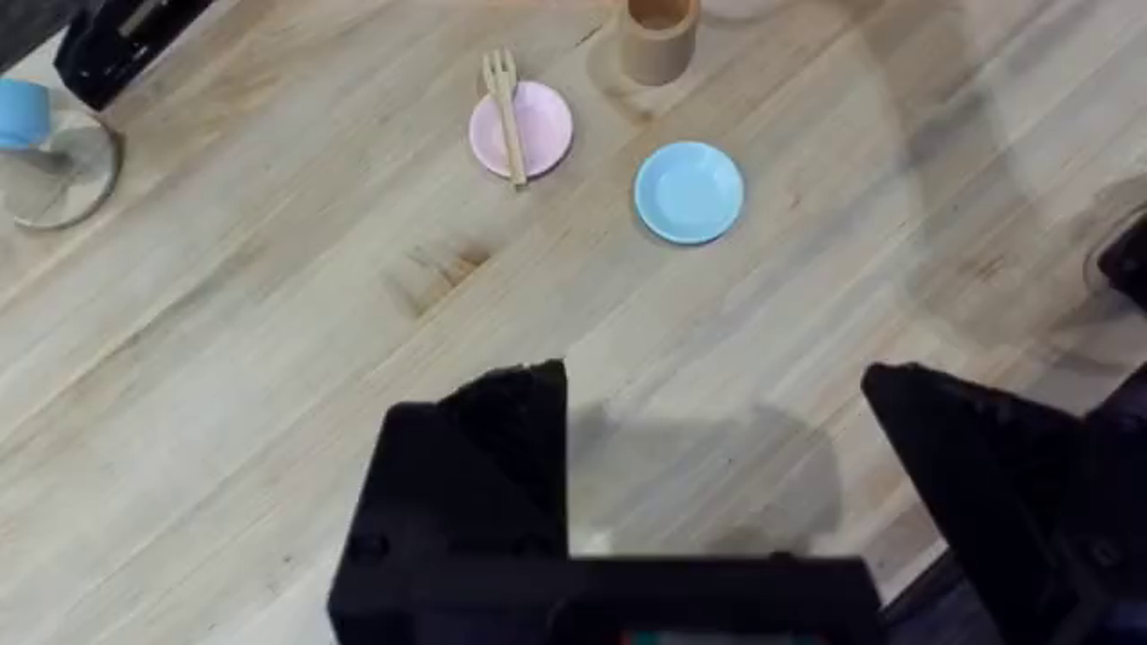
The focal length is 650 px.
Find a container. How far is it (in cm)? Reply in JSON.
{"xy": [658, 36], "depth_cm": 45.2}
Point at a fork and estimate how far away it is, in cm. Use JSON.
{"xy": [508, 117], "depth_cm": 50.1}
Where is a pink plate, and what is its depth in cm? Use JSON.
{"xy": [543, 133], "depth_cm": 49.9}
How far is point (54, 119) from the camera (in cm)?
52.9
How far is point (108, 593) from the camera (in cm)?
46.0
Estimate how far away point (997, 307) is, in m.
0.456
